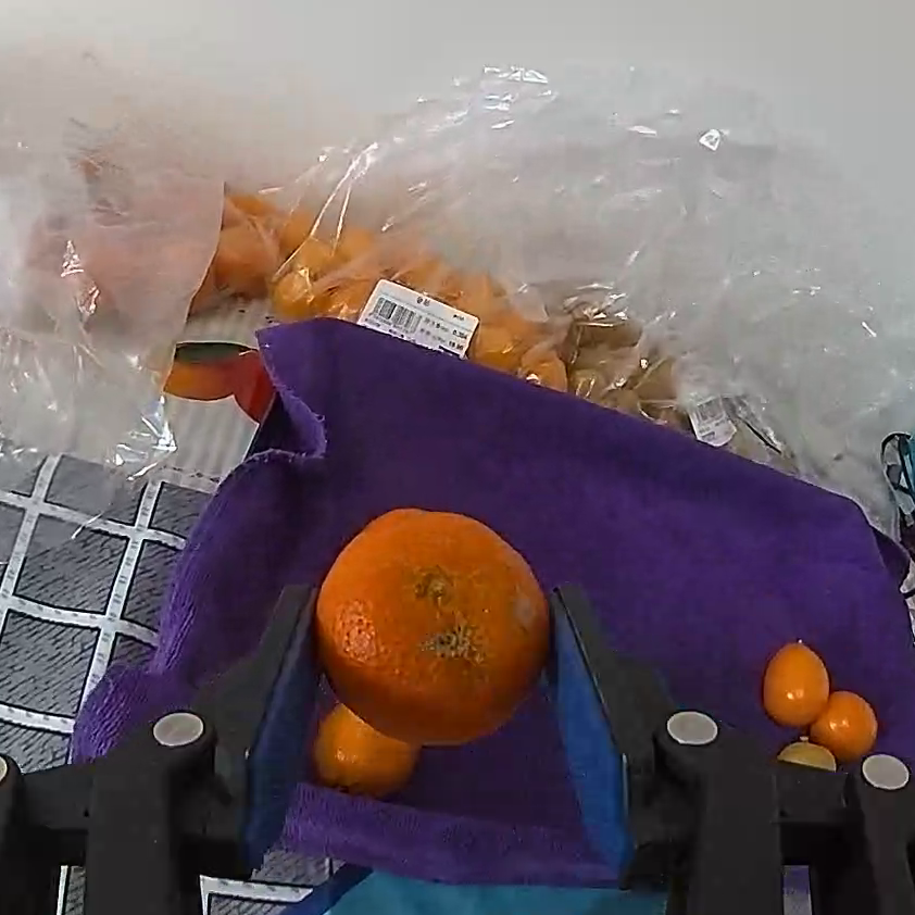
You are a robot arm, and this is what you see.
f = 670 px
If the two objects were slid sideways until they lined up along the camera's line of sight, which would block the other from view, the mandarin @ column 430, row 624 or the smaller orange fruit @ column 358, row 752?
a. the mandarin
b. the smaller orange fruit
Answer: a
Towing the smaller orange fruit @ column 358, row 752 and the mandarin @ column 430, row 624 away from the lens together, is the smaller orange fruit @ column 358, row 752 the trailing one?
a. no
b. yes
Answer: a
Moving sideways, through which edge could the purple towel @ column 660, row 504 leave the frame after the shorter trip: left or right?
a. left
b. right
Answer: b
